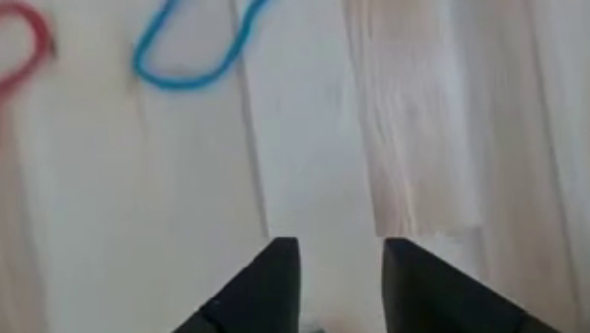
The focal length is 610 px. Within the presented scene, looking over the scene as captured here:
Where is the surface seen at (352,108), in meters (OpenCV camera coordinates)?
(0.023, -0.024, 0.253)

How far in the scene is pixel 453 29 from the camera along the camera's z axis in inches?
10.06

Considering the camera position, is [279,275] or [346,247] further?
[346,247]

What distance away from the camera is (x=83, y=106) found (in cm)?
24.8

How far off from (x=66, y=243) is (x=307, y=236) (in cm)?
9.8

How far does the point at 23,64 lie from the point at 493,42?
19.5 centimetres

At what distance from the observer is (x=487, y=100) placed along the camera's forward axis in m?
0.255

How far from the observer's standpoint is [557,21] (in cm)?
25.7

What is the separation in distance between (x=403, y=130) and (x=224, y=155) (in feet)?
0.243

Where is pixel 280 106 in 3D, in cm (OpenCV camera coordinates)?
(-0.6, -2.5, 25.1)

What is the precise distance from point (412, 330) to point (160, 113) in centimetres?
18.3

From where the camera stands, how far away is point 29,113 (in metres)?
0.247

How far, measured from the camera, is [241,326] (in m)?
0.070

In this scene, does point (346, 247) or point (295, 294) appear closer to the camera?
point (295, 294)

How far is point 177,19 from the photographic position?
25.0 cm

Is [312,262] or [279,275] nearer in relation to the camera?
[279,275]

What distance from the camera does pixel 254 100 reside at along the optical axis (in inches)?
9.88

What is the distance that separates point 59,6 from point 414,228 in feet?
0.565

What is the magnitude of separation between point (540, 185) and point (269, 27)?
0.427 ft

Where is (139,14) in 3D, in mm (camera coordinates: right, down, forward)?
(-64, -63, 250)

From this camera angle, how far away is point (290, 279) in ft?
0.283
